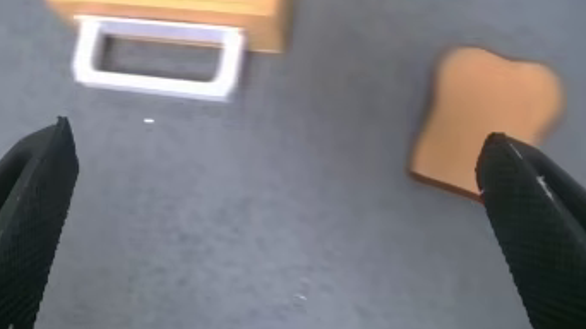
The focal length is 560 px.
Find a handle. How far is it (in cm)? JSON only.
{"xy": [98, 28], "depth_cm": 48.9}
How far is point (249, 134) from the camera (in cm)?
48.8
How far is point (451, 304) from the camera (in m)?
0.43
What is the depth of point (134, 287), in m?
0.48
